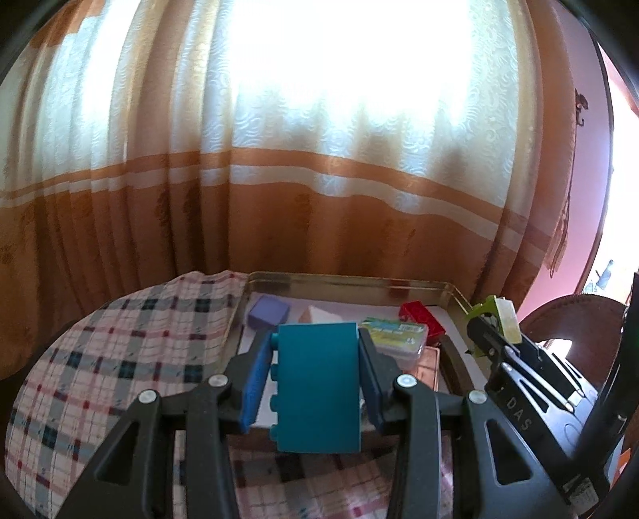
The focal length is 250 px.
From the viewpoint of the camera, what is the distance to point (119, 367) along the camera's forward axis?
0.624ft

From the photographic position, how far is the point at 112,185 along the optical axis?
16.32 inches

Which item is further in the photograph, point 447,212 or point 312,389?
point 447,212

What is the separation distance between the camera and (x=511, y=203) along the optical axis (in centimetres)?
32.2

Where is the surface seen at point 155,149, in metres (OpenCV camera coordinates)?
(-0.311, -0.247, 0.367)

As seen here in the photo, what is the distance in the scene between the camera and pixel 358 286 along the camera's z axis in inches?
12.45

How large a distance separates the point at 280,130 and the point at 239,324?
1.140ft

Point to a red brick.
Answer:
[421,317]

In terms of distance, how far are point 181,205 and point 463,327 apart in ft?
1.83

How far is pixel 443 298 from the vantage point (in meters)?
0.32

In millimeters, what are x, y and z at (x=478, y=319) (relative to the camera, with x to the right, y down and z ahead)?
(125, 35, 152)

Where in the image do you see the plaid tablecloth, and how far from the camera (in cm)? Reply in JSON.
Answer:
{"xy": [120, 347], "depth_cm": 21.0}

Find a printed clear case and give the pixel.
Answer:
[395, 335]

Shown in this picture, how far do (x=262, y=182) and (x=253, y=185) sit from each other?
0.02 metres

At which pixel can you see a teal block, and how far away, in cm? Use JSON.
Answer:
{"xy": [318, 385], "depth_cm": 8.7}

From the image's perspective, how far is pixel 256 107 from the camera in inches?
13.08

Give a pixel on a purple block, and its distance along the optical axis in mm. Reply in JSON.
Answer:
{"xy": [268, 313], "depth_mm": 272}

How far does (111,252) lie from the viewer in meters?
0.53

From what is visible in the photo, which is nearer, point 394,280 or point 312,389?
point 312,389

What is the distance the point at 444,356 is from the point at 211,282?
1.074ft

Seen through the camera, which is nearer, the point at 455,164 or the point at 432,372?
the point at 432,372

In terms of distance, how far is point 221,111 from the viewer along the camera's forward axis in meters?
0.35
